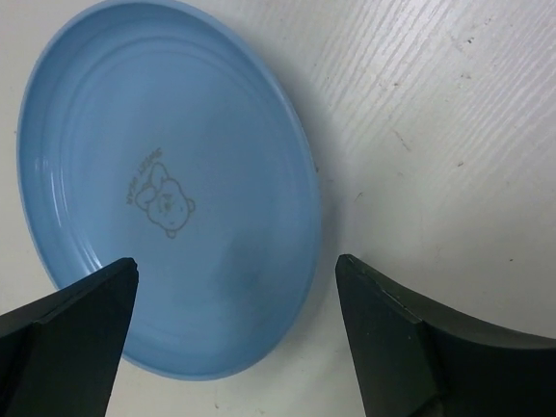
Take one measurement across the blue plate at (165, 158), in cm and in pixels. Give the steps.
Physical span: about 19.3 cm
Edges: (42, 53), (297, 314)
Apparent span = sqrt((297 - 42)^2 + (314 - 53)^2) = 365 px
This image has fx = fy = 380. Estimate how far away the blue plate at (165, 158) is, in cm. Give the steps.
Depth = focal length * physical span / apparent span = 380 * 19.3 / 365 = 20.1 cm
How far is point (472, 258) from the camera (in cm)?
15.2
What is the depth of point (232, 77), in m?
0.17
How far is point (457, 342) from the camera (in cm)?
6.5
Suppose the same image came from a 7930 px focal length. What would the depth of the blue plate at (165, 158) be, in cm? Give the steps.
Depth = focal length * physical span / apparent span = 7930 * 19.3 / 365 = 419.3 cm
